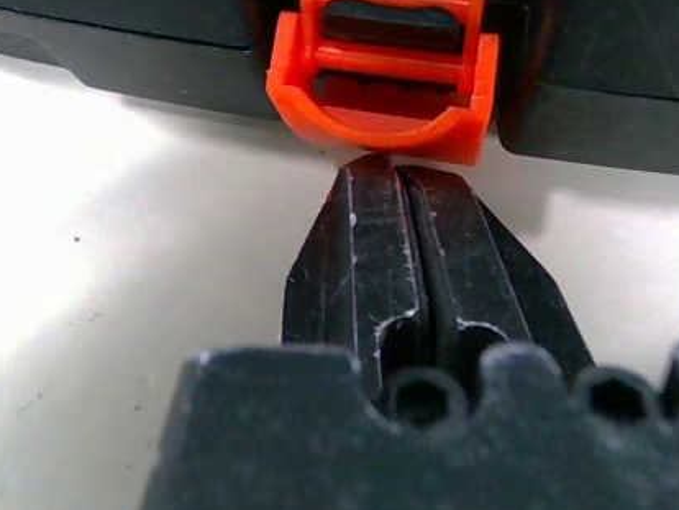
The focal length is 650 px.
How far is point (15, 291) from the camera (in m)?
0.111
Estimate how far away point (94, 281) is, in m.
0.110
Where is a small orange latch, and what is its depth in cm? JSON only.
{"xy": [384, 99], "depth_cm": 8.7}
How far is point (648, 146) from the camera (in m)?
0.090
